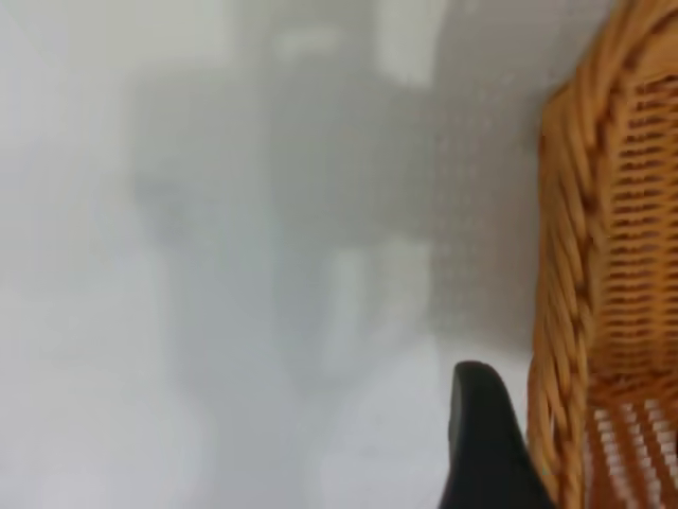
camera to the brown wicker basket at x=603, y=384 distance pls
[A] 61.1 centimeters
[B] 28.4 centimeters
[B]
